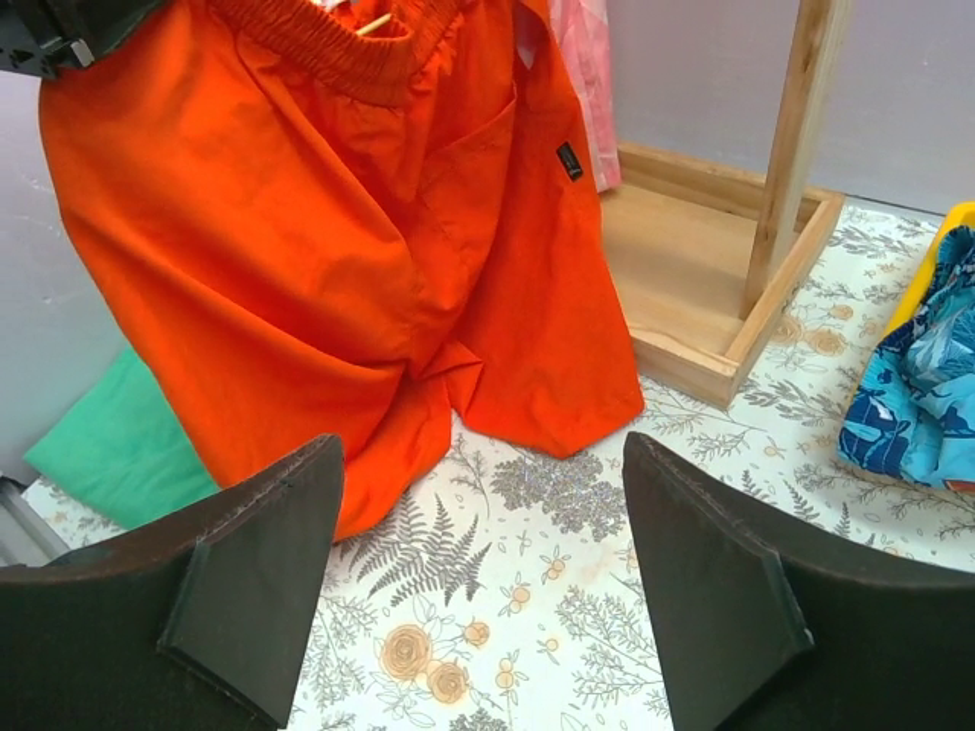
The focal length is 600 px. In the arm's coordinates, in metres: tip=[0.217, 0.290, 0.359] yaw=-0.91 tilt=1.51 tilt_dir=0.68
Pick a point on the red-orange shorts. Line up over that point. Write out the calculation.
Red-orange shorts: at (332, 227)
Where the gripper would land: (600, 683)
Gap right in the picture: about -0.128 m
Gap up in the picture: about 0.234 m
Picture right, in the arm's axes = (cos(yaw), sin(yaw)) = (cos(-0.91), sin(-0.91)) = (0.614, -0.790)
Picture up, in the arm's axes = (-sin(yaw), cos(yaw)) = (0.790, 0.614)
Move = gap right * picture right + gap up * picture up = -0.128 * (0.614, -0.790) + 0.234 * (0.790, 0.614) = (0.106, 0.245) m
Target = tip + move = (0.217, 0.290) + (0.106, 0.245) = (0.323, 0.535) m
Length of the move = sqrt(0.106^2 + 0.245^2) = 0.267 m
Lined up to begin with (within 0.02 m)? 0.267 >= 0.02, so no
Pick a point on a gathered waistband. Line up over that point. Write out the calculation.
Gathered waistband: at (370, 69)
Where the gripper would land: (600, 683)
Gap right in the picture: about -0.079 m
Gap up in the picture: about 0.284 m
Picture right, in the arm's axes = (cos(yaw), sin(yaw)) = (cos(-0.91), sin(-0.91)) = (0.614, -0.790)
Picture up, in the arm's axes = (-sin(yaw), cos(yaw)) = (0.790, 0.614)
Move = gap right * picture right + gap up * picture up = -0.079 * (0.614, -0.790) + 0.284 * (0.790, 0.614) = (0.176, 0.237) m
Target = tip + move = (0.217, 0.290) + (0.176, 0.237) = (0.393, 0.527) m
Length of the move = sqrt(0.176^2 + 0.237^2) = 0.295 m
Lined up to begin with (within 0.02 m)? 0.295 >= 0.02, so no
